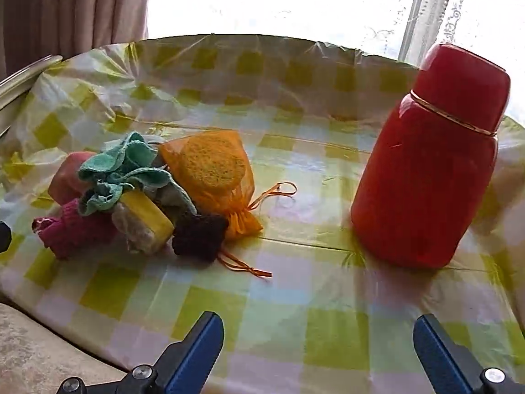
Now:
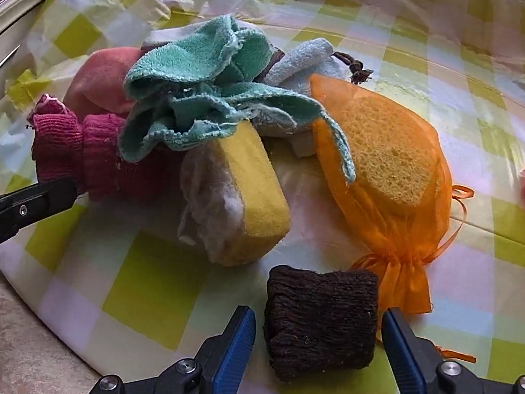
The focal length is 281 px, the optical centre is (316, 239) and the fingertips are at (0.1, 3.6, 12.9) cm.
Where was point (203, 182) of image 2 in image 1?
[129, 225]
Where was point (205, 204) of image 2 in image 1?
[134, 234]
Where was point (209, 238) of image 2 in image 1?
[144, 247]
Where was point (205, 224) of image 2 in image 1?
[139, 242]
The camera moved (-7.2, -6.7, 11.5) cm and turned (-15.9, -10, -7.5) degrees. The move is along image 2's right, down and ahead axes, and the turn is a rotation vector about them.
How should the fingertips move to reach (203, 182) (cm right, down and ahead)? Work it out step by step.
Match in image 1: (129, 225)
Lens distortion: too large to triangulate
Estimated depth ≈ 11.4 cm
Right of the camera ≈ -5.0 cm
Down from the camera ≈ -2.5 cm
From the fingertips = (right, down, depth) − fingertips = (-5.0, -2.5, 11.4) − (0.1, 3.6, 12.9) = (-5.1, -6.1, -1.5) cm
Between the fingers? no
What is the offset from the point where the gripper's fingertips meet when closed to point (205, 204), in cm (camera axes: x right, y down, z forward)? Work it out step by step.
Match in image 1: (134, 234)
Lens distortion: noticeable, but triangulation still works here
Without the rotation = (134, 234) rotated by (15.9, 10, 7.5) degrees = (197, 137)
Shift in y = 137 − 204 = -67 px
Pixels from centre = 137 − 239 = -102 px
Depth = (focal length × move down − pixels from centre × move ahead) / shift = (281 × (-6.7) − (-102) × 11.5) / (-67) = (-1882.7 − (-1173)) / (-67) = -709.7 / (-67) = 10.6 cm
Right of the camera ≈ -4.5 cm
Down from the camera ≈ -1.4 cm
From the fingertips = (right, down, depth) − fingertips = (-4.5, -1.4, 10.6) − (0.1, 3.6, 12.9) = (-4.6, -5.0, -2.3) cm
Between the fingers? no
